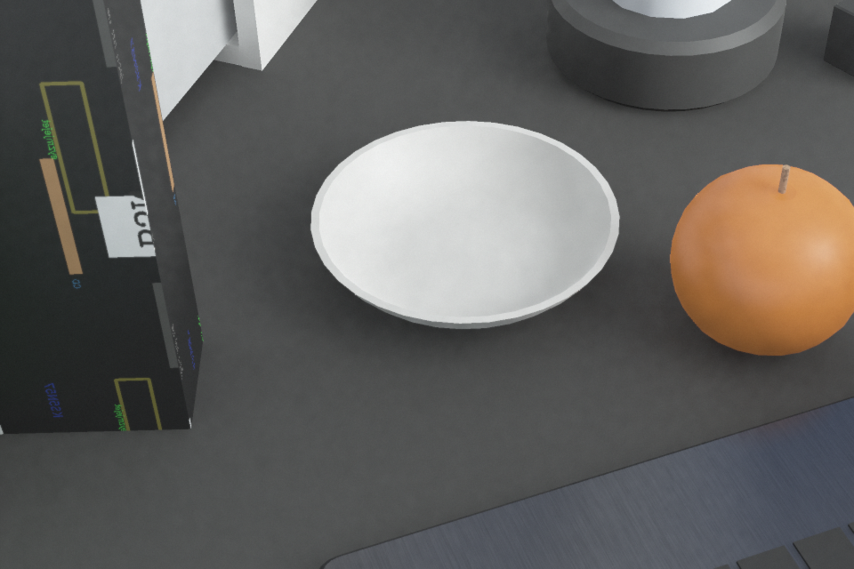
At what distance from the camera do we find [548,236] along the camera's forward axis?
1.794 feet

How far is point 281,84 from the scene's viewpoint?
2.068 feet

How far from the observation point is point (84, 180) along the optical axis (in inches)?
16.23

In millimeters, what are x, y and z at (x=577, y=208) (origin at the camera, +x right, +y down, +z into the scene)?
(57, -29, 545)

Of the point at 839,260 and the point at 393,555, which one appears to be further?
the point at 839,260

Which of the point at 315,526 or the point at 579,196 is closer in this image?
the point at 315,526

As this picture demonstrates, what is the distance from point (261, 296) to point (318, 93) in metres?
0.127

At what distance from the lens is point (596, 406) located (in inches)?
19.34

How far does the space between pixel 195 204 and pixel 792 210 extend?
0.234 meters

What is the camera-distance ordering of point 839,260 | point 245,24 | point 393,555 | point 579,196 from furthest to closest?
point 245,24, point 579,196, point 839,260, point 393,555

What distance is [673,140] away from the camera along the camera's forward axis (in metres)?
0.596

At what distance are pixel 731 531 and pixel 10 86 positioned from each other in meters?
0.246

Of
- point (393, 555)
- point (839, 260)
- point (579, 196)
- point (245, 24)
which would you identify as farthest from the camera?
point (245, 24)

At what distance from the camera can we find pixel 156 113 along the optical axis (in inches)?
17.29

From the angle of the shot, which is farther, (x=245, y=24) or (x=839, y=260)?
(x=245, y=24)

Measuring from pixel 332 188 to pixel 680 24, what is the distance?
0.166 meters

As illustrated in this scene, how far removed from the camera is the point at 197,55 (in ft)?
2.010

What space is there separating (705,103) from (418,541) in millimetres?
256

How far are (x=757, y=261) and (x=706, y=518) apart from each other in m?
0.085

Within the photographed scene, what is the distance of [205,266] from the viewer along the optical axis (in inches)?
21.52

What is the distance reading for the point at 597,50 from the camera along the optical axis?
599 millimetres

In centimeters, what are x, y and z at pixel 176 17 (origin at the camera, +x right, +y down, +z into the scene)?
(-10.2, -10.9, 58.8)

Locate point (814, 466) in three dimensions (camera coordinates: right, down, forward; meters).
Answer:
(0.122, 0.057, 0.455)
